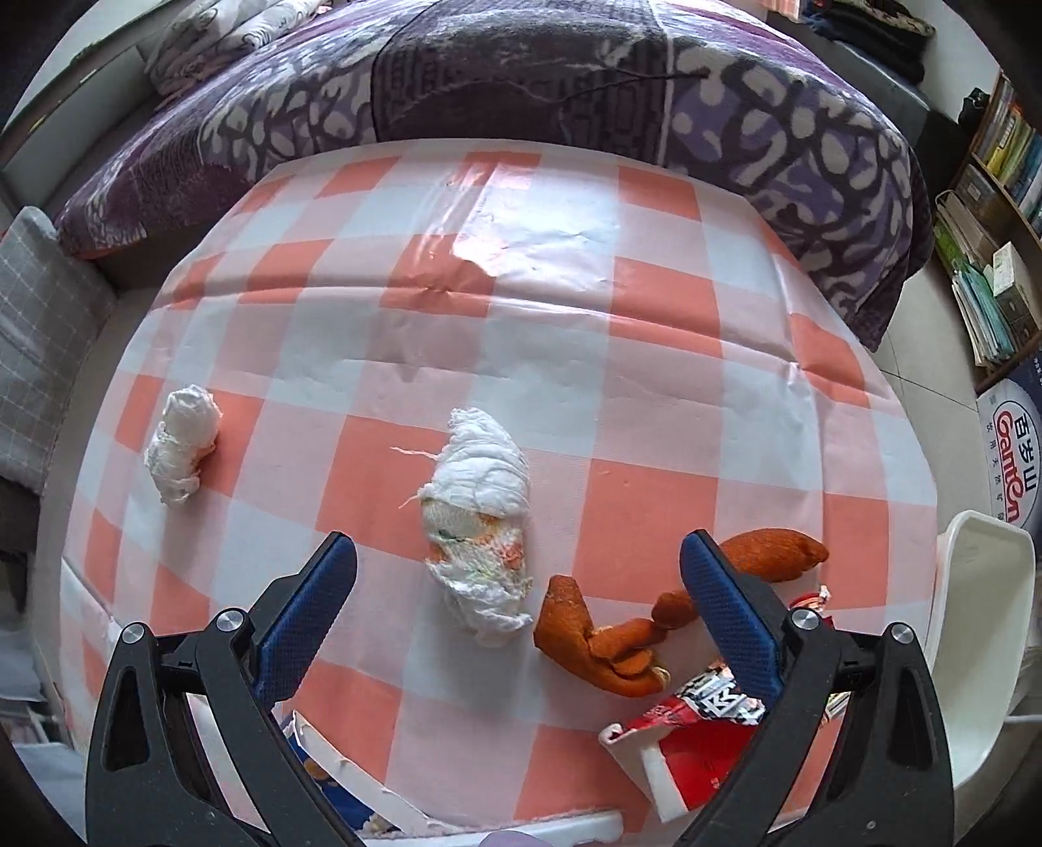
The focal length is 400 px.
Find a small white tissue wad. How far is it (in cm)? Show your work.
Pixel: (475, 495)
Opposite edges: (424, 528), (523, 526)
Size in the image = sqrt((523 - 424)^2 + (528 - 526)^2) = 99 px
Physical size: about 3.4 cm
Distance = focal length * physical size / size in the image = 400 * 3.4 / 99 = 13.7 cm
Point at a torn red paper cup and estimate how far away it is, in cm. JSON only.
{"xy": [682, 748], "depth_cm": 9.2}
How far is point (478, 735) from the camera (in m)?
0.123
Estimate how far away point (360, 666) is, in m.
0.135
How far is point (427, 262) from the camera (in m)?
0.196
